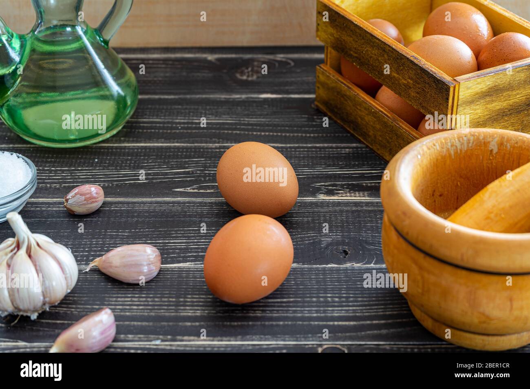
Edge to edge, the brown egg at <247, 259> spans 4.4 cm.
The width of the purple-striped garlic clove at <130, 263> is 2.3 cm.
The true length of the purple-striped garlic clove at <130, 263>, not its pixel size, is 4.3 cm.
